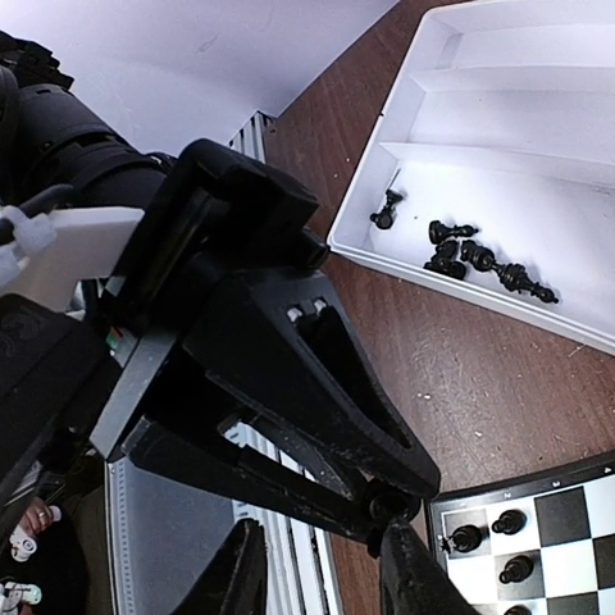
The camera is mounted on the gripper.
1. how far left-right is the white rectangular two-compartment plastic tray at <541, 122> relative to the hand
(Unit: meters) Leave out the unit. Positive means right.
0.173
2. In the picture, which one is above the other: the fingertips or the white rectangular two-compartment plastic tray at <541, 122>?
the white rectangular two-compartment plastic tray at <541, 122>
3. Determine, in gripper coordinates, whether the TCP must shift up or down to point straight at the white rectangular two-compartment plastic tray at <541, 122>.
up
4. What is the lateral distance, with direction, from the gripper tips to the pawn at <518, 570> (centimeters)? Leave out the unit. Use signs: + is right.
11.4
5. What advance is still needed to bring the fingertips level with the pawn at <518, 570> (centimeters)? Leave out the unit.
5.9
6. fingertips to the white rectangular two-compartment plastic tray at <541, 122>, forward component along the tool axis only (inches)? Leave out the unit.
10.2
